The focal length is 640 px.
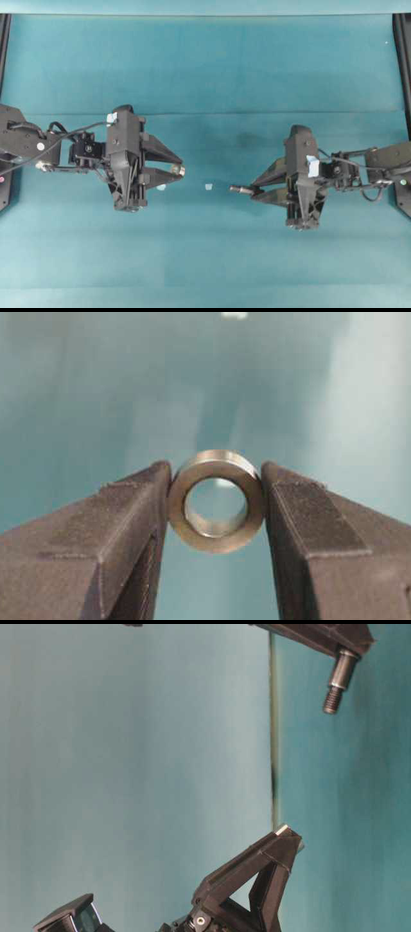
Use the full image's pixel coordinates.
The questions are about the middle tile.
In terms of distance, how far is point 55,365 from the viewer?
0.906ft

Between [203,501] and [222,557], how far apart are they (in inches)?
0.93

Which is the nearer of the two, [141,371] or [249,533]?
[249,533]

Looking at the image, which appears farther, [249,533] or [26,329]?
[26,329]

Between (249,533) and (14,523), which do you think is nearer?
(249,533)

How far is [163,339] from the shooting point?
0.279 meters

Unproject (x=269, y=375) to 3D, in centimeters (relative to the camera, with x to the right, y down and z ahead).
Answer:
(2.8, -3.9, 27.7)

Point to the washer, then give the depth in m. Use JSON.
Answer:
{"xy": [216, 501], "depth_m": 0.256}

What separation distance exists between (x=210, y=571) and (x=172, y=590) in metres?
0.016

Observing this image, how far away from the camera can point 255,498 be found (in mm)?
161

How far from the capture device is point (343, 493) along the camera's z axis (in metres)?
0.260

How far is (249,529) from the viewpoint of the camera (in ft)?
0.532

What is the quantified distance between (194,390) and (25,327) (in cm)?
8.1

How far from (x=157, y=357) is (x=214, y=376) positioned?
26mm

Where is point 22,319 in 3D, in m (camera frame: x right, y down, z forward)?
(-0.081, -0.065, 0.284)

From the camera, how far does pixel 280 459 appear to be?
26.3 cm

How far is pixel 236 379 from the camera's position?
0.275 metres

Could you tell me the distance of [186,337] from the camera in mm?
279
